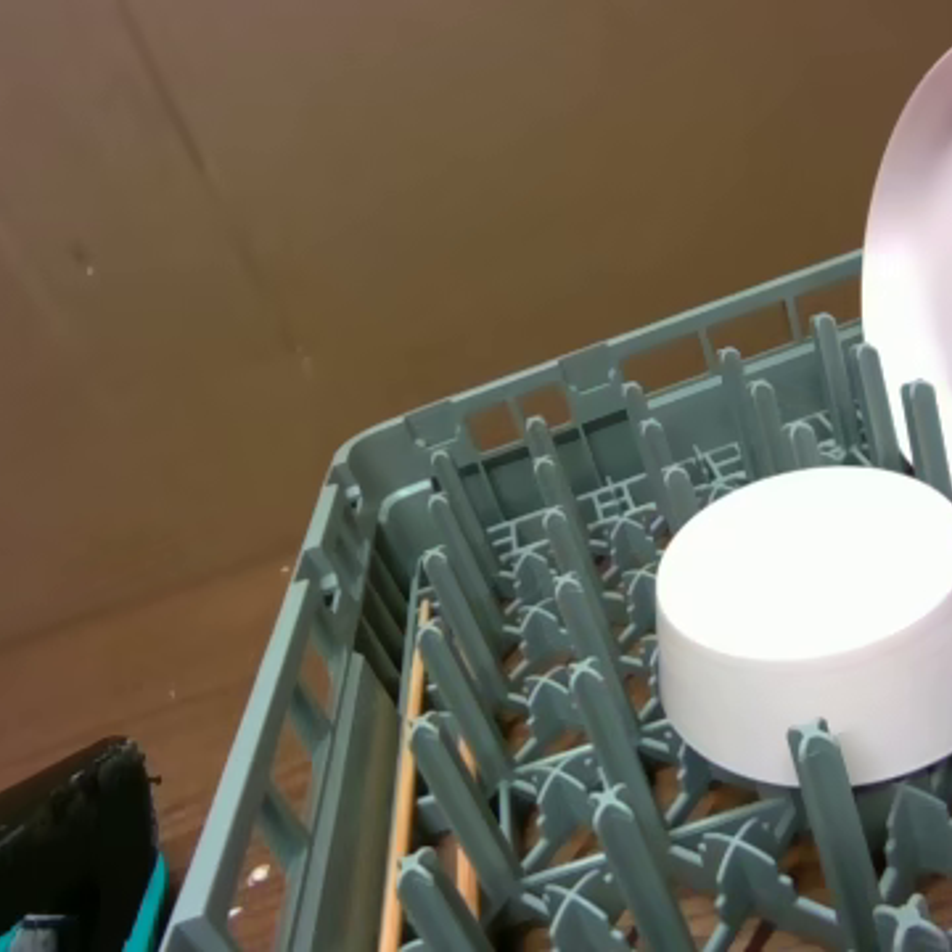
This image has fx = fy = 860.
> Is the bowl @ (x=826, y=596) less than 300 millimeters from where the fingers end?
a. No
b. Yes
b.
> Is the gripper more to the left than the grey dish rack @ (x=522, y=633) is?
a. Yes
b. No
b.
> Find the distance between the grey dish rack @ (x=522, y=633) and the camera.
a. 401 millimeters
b. 713 millimeters
a.
